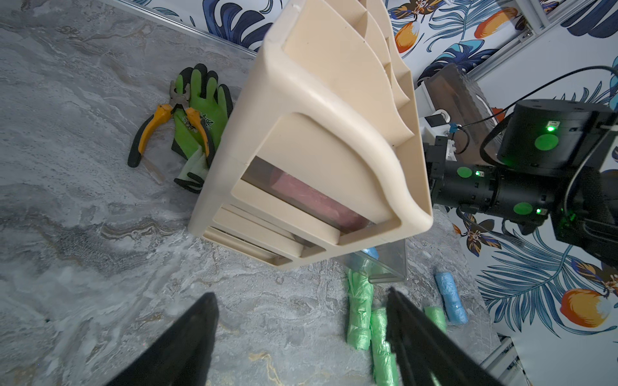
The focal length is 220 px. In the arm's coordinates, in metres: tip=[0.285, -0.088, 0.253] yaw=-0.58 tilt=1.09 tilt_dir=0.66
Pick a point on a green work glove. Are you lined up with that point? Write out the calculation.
Green work glove: at (200, 100)
Going straight down, the gripper lands at: (204, 312)
Offset right in the picture ≈ -0.074 m
Offset up in the picture ≈ 0.301 m
Picture right, in the arm's axes = (cos(yaw), sin(yaw)) = (cos(-0.58), sin(-0.58)) = (0.836, -0.548)
Picture up, in the arm's axes = (-sin(yaw), cos(yaw)) = (0.548, 0.836)
Move = offset right × picture right + offset up × picture up = -0.074 × (0.836, -0.548) + 0.301 × (0.548, 0.836) = (0.103, 0.292) m
New position = tip + move = (0.285, -0.088) + (0.103, 0.292) = (0.388, 0.204) m
Distance to move = √(0.103² + 0.292²) = 0.310 m
Lined up (within 0.02 m)? 0.310 ≥ 0.02, so no
